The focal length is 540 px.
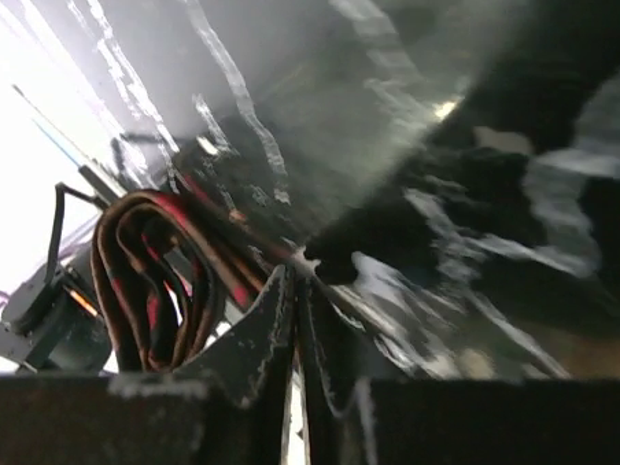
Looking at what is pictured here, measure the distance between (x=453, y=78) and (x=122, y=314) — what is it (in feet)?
0.66

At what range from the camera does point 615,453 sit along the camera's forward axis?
32 millimetres

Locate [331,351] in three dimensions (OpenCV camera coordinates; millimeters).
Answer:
(4, 20, 92)

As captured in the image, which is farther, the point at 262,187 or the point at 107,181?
the point at 107,181

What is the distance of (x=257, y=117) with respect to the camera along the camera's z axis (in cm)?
9.5

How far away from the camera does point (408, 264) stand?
0.303ft

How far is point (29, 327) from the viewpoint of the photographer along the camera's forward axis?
0.41 meters

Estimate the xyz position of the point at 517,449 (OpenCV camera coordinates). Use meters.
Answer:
(0.012, 0.013, 0.032)

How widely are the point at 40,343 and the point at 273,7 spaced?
40.5 centimetres

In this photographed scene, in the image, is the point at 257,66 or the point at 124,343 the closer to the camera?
the point at 257,66

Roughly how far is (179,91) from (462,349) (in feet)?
0.27

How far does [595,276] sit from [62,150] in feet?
2.19

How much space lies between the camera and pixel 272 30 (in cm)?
6.9

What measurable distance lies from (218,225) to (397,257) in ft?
0.39

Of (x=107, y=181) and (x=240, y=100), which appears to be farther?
(x=107, y=181)

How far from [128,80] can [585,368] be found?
130 mm

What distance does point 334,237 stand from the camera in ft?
0.37

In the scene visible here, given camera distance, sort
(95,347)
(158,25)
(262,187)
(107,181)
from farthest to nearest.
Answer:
(107,181) > (95,347) > (262,187) > (158,25)

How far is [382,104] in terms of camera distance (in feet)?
0.21

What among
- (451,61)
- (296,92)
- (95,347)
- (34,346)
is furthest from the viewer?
(95,347)

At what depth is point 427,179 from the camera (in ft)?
0.22

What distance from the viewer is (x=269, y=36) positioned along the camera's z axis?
0.233ft

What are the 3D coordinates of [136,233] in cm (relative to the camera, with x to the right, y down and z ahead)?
(-7.7, 0.0, 23.8)
